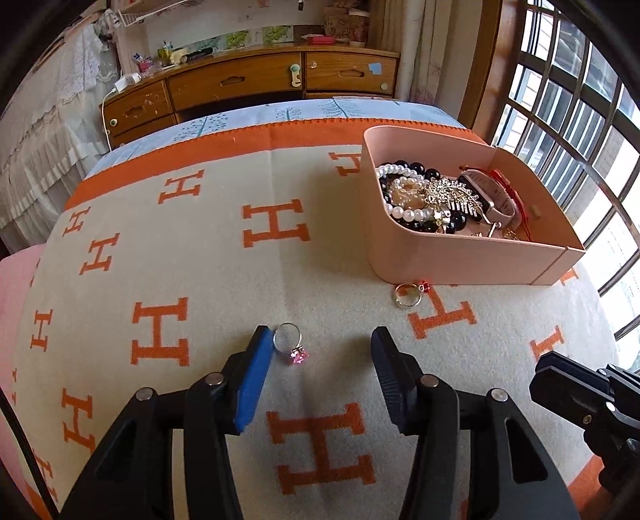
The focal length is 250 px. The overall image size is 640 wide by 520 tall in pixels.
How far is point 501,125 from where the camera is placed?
53.4 centimetres

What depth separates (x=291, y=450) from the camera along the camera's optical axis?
96 mm

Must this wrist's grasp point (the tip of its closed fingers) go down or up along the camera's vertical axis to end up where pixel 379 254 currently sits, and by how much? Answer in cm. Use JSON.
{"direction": "up", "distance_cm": 4.5}

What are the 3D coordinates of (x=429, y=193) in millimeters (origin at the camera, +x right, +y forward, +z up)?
(82, 162, 58)

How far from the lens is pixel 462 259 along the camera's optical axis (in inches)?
4.83

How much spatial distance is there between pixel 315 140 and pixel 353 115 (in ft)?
0.362

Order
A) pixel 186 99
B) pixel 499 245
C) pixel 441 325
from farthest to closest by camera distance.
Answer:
pixel 186 99 > pixel 441 325 > pixel 499 245

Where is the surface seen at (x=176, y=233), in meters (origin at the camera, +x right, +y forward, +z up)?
(-0.113, 0.171, 0.030)

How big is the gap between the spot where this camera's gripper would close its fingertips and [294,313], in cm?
1.9

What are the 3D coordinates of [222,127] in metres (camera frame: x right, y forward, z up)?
(-0.137, 0.287, 0.206)

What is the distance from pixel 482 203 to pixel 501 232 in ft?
0.114

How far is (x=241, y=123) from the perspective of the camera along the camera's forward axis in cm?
28.9

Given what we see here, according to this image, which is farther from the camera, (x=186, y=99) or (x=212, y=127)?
(x=186, y=99)

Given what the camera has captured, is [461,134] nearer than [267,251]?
No

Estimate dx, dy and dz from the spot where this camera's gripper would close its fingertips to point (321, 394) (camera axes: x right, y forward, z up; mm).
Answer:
(2, -19, -26)

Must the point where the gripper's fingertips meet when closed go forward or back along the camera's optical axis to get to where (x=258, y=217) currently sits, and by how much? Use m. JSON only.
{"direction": "forward", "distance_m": 0.048}

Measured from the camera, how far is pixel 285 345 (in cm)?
12.6

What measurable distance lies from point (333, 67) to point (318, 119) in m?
0.626

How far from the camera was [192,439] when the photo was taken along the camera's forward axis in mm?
48

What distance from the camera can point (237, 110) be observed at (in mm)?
329

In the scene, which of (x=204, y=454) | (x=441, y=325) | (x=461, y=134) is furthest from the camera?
(x=461, y=134)

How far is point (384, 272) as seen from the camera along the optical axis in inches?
5.60

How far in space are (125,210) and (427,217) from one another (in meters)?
0.279

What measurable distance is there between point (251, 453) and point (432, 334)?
0.385 ft

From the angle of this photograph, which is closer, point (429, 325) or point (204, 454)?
point (204, 454)

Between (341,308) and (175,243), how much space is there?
13.4 centimetres

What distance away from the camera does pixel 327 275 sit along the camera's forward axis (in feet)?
0.494
